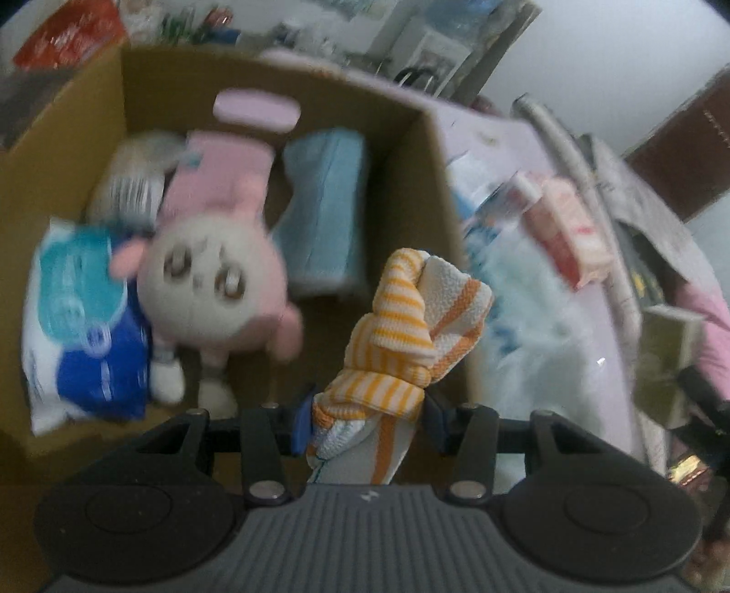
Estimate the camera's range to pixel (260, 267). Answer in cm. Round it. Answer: About 19 cm from the camera.
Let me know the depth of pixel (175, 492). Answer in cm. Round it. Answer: Looks like 5 cm.
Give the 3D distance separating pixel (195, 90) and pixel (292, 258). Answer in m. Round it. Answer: My estimate is 0.17 m.
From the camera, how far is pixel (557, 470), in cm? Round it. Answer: Close to 6 cm.
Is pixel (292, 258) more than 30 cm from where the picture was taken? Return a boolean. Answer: false
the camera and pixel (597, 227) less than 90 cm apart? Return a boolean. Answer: true
